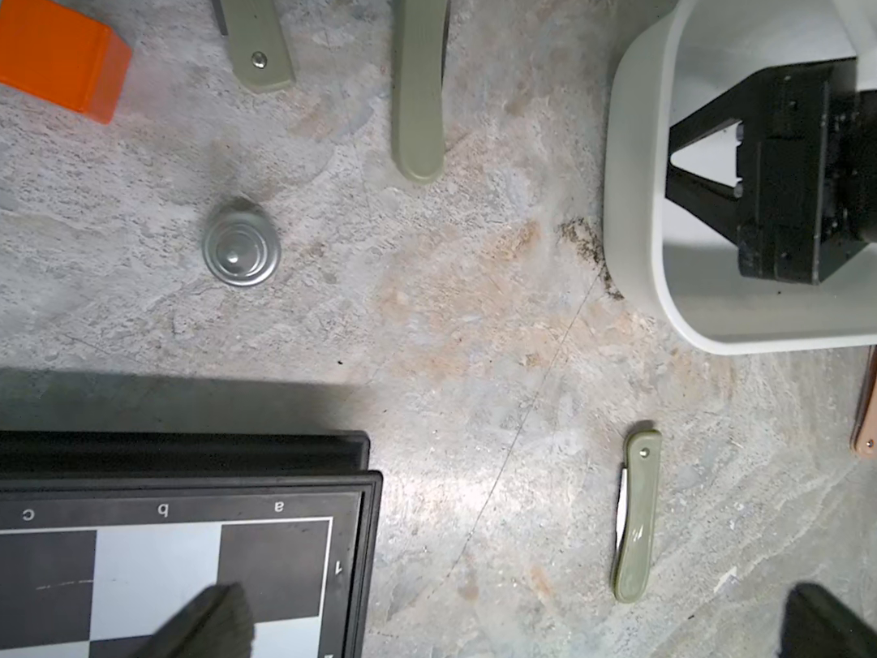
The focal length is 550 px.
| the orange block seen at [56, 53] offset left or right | left by 5.7in |
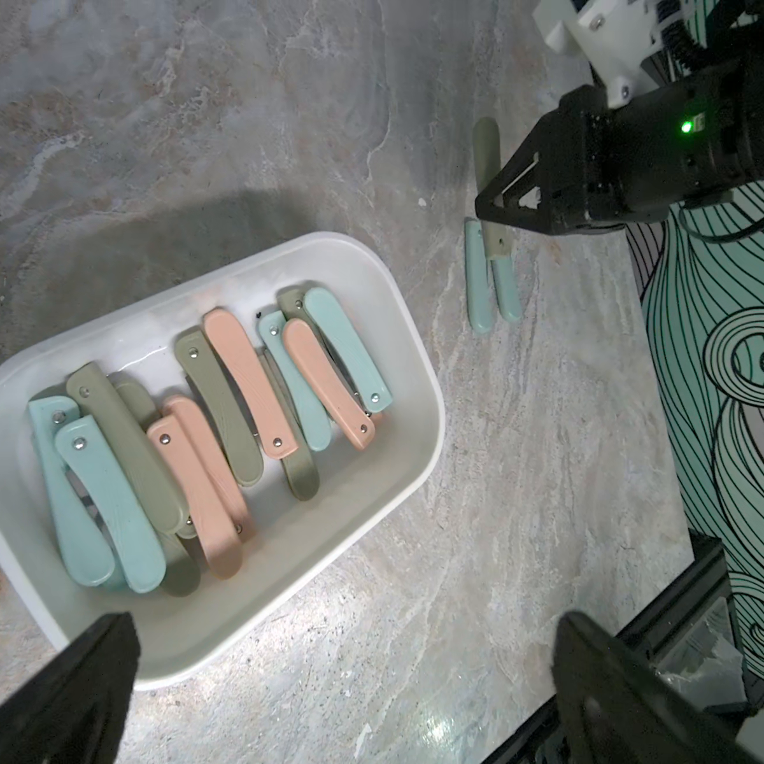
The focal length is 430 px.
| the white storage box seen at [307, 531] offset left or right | left by 0.8in |
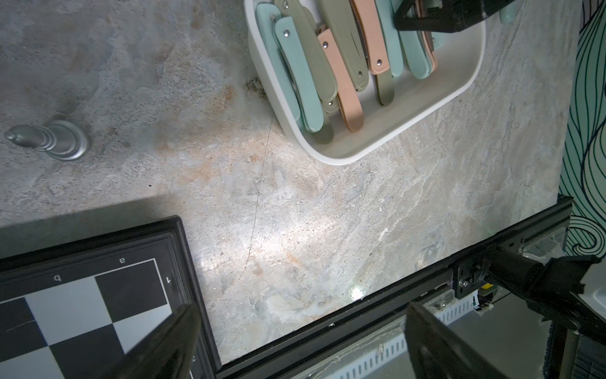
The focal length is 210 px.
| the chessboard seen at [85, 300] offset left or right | left by 6.3in |
